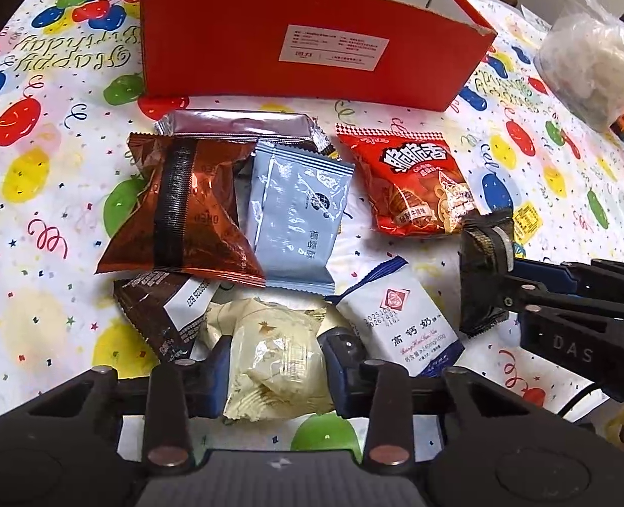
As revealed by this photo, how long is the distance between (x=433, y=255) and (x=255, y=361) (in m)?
0.173

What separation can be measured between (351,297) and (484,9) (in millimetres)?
678

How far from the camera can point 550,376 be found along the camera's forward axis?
9.74 inches

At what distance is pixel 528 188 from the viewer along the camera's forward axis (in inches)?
13.39

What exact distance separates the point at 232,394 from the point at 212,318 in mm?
40

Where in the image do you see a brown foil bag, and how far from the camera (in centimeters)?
[182,216], 17.6 centimeters

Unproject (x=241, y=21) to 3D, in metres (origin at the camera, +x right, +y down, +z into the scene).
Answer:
(-0.044, -0.156, 0.216)

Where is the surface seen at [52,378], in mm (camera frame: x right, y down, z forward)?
(-139, 69, 162)

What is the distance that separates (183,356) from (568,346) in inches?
6.82

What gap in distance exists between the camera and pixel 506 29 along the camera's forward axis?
1.834 feet

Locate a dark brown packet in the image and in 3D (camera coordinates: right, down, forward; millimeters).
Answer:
(157, 306), at (-72, 25, 165)

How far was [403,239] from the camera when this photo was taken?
263 mm

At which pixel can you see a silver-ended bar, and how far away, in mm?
(232,124), 243 mm

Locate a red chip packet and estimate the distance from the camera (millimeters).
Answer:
(414,185), 245 millimeters

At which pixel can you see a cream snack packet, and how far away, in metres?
[273,357], 0.139 metres

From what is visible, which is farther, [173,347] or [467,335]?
[467,335]

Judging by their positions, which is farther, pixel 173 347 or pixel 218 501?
pixel 173 347

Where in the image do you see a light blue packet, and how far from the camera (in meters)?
(298, 220), 0.216 meters

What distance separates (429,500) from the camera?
49 mm

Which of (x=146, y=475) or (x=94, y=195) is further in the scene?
(x=94, y=195)

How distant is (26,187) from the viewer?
0.660 feet

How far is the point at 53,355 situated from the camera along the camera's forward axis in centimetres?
16.7

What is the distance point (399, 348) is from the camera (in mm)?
204
